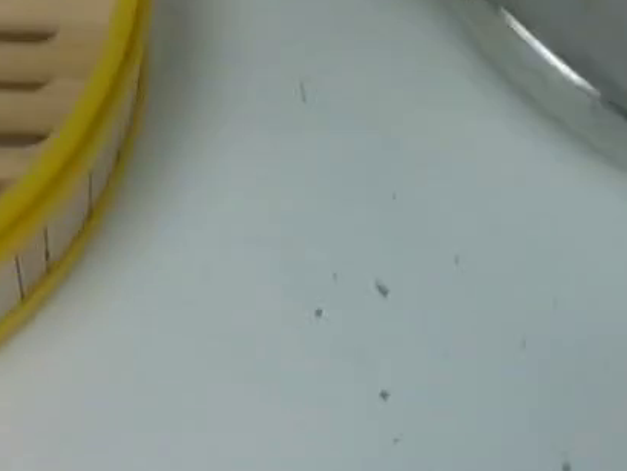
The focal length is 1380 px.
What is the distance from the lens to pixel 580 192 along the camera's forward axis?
1.248 feet

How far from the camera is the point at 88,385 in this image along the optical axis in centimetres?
33.6

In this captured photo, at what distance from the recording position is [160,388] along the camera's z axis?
0.34 meters

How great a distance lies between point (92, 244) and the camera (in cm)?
35.0

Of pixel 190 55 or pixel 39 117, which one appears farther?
pixel 190 55

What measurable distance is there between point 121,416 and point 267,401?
1.40 inches

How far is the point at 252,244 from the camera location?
35.8 centimetres

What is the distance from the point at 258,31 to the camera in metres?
0.38

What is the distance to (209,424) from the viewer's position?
33.8cm

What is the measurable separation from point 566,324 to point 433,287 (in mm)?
37

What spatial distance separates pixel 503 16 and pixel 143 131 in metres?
0.10

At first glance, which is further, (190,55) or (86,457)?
(190,55)

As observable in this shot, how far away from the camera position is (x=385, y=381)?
0.35m

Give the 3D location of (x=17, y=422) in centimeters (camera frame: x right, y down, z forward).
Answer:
(-7.0, 4.4, 33.0)

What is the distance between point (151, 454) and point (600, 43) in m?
0.17

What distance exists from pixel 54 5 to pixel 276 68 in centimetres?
6.4

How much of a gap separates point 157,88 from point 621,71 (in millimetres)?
131

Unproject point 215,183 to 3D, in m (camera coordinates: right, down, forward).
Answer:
(-0.026, -0.014, 0.362)

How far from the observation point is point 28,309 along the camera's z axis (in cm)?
33.1

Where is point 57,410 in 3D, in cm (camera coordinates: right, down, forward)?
(-6.1, 4.2, 33.3)

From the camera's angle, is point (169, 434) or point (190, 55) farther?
point (190, 55)
